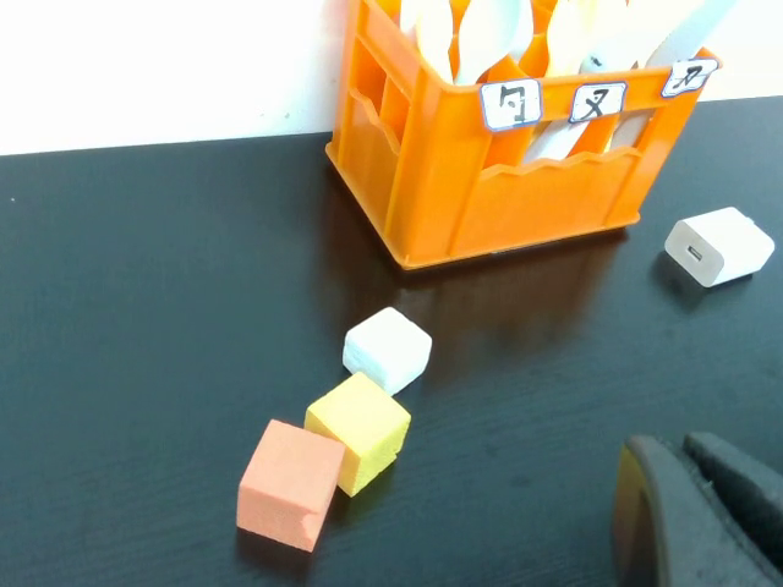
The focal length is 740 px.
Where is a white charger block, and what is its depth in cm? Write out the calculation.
Location: (718, 245)
Edge pixels: (689, 218), (748, 273)
Apparent size = √((748 - 689)² + (273 - 218)²) = 81 px
Physical size ≈ 5.7 cm
Depth = focal length · physical size / apparent size = 740 · 5.7 / 81 = 52.1 cm
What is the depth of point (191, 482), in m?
0.35
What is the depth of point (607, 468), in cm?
40.2
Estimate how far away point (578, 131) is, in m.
0.46
